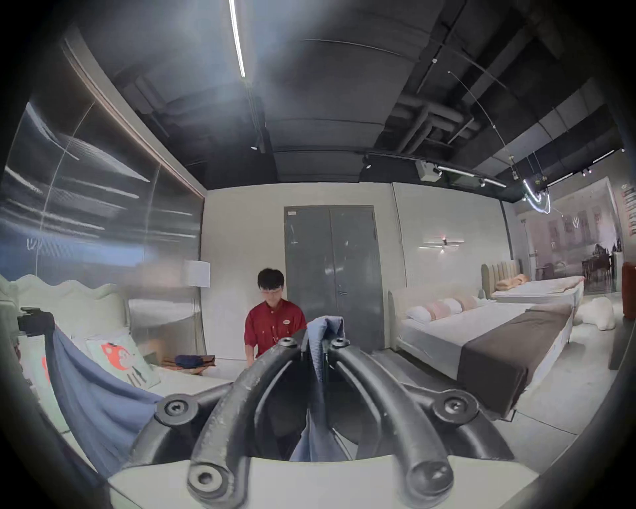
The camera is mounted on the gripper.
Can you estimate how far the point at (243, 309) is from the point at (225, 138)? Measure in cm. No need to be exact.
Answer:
291
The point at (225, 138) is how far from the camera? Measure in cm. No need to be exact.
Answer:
266
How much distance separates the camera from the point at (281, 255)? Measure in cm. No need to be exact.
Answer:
273
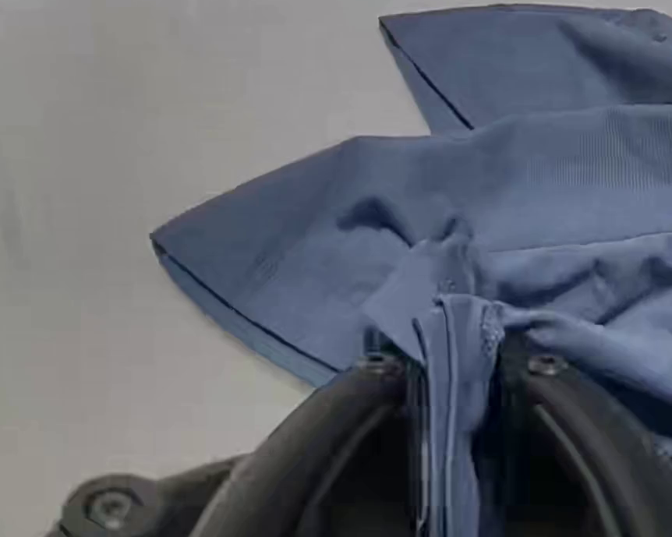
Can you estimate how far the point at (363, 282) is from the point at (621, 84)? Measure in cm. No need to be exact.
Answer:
19
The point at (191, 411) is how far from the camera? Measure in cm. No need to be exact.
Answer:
15
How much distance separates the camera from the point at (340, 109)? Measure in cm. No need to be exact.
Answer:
21
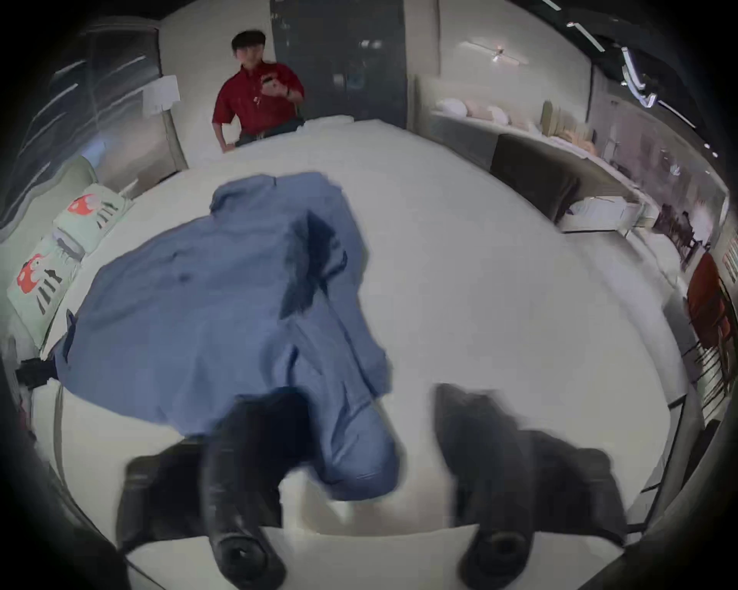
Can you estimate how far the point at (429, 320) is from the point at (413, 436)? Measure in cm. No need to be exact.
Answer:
8
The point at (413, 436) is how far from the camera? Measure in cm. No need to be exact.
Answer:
11
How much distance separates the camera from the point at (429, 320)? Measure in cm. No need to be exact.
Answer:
16
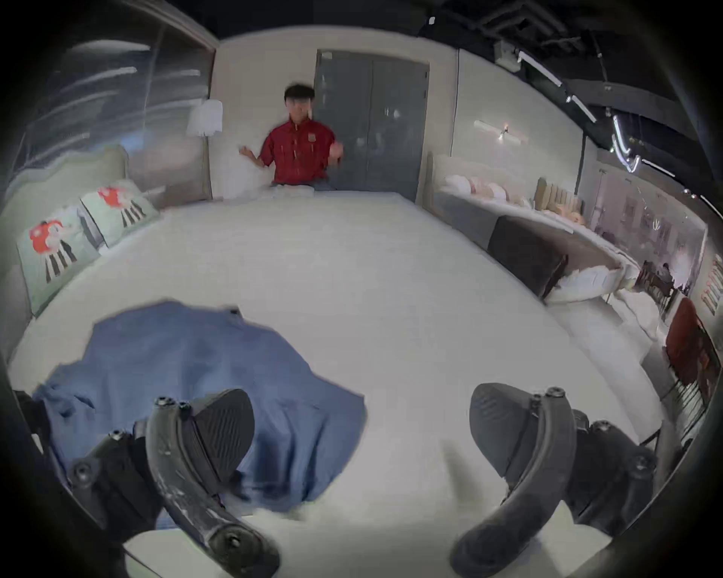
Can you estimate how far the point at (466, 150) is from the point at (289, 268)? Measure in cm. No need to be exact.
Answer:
322
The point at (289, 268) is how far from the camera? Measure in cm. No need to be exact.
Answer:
38
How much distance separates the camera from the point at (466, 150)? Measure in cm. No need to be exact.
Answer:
238
